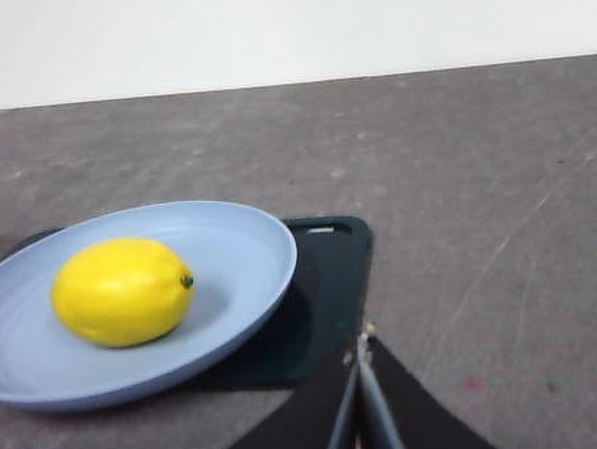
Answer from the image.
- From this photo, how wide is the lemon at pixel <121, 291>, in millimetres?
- 74 mm, roughly.
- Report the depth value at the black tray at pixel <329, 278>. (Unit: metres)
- Depth: 0.372 m.
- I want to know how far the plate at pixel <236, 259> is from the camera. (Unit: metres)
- Roughly 0.388 m from the viewpoint.
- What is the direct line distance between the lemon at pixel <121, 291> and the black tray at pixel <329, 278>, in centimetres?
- approx 12.3 cm
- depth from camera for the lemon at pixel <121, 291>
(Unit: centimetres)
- About 30.6 cm.
